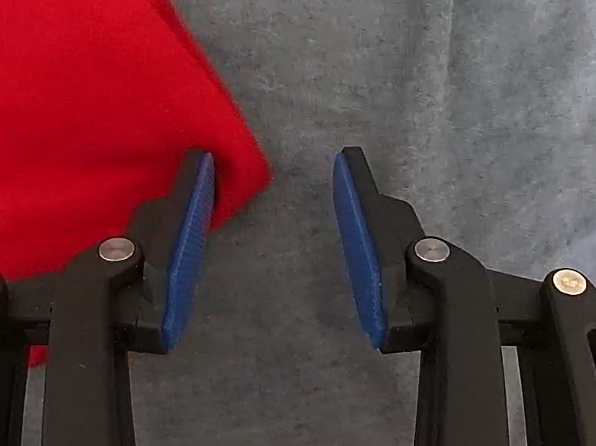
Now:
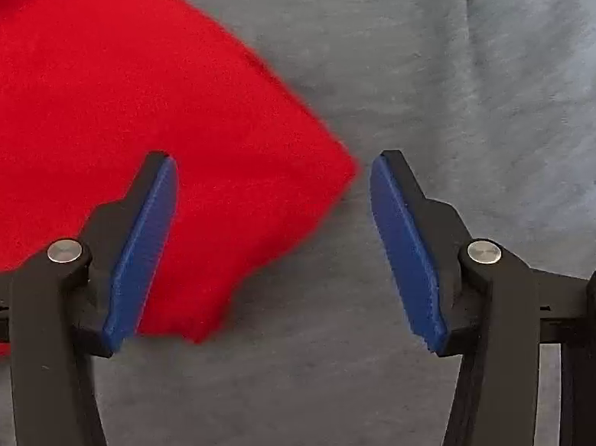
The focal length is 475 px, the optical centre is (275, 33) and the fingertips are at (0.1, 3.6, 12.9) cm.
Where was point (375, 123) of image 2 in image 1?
[307, 118]
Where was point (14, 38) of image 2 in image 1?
out of view
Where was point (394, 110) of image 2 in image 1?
[336, 105]
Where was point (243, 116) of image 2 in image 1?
[137, 76]
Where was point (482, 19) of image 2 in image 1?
[470, 10]
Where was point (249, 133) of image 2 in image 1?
[141, 99]
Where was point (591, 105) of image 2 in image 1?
[579, 147]
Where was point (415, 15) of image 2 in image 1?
out of view
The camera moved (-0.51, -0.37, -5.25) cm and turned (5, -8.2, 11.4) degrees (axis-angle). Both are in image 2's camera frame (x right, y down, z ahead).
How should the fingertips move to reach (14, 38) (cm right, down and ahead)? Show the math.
In image 1: out of view, so can't triangulate
Depth ≈ 20.8 cm
Right of the camera ≈ -12.9 cm
Down from the camera ≈ 0.3 cm
Offset = (right, down, depth) - fingertips = (-12.9, 0.3, 20.8) - (0.1, 3.6, 12.9) = (-13.0, -3.3, 7.9) cm
Between the fingers? no
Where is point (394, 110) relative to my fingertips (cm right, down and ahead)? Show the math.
In image 1: (336, 105)
Lens distortion: too large to triangulate
Depth ≈ 18.5 cm
Right of the camera ≈ 4.8 cm
Down from the camera ≈ 3.1 cm
Offset = (right, down, depth) - fingertips = (4.8, 3.1, 18.5) - (0.1, 3.6, 12.9) = (4.7, -0.5, 5.6) cm
Between the fingers? no
